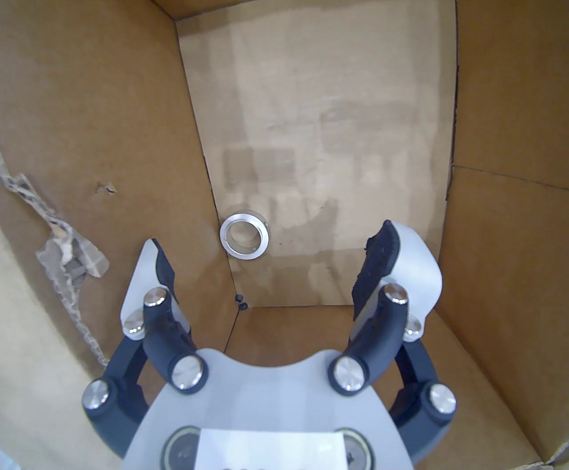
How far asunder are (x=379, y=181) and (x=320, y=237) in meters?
0.07

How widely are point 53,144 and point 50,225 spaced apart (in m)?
0.03

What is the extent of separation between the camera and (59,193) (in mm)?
74

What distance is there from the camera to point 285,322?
228 millimetres

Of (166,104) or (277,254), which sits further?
(277,254)

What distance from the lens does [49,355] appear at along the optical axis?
0.234ft

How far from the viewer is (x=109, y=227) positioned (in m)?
0.09

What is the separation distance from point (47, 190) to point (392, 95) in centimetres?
21.4

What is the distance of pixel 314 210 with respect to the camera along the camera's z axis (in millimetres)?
202

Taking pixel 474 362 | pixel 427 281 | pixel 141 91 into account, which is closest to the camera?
pixel 427 281

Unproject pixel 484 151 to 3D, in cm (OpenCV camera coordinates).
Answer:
(14.7, -5.3, 13.8)

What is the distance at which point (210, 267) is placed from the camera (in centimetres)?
19.2

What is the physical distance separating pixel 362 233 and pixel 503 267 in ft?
0.34

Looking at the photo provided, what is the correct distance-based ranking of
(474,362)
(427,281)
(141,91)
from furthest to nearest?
(474,362)
(141,91)
(427,281)

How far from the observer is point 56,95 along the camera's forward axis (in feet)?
0.24

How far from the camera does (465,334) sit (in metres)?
0.17

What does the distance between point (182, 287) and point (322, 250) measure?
5.22 inches

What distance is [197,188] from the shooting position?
0.18m

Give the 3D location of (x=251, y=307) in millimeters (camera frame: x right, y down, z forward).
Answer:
(-29, 96, 254)

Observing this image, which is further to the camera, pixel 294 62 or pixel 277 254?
pixel 277 254

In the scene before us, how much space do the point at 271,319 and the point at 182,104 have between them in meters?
0.22

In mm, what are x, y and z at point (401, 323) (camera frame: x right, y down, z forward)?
(41, 31, 67)
